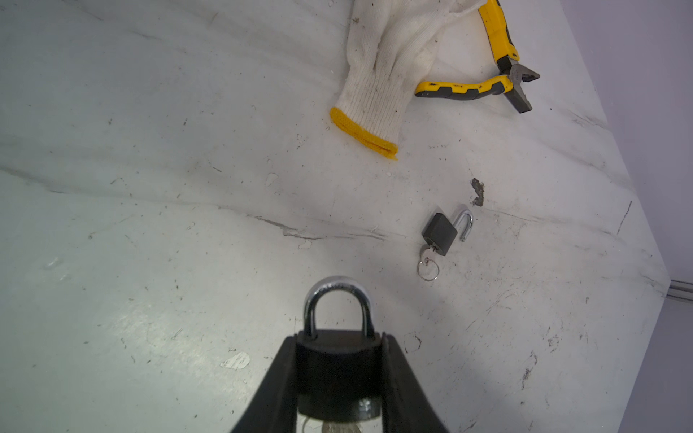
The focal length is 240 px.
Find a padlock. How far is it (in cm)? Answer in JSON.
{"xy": [338, 357], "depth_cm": 8.0}
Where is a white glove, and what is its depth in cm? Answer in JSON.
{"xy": [393, 27], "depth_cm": 20.4}
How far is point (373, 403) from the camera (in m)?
0.081
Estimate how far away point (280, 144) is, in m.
0.186
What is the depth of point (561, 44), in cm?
32.5
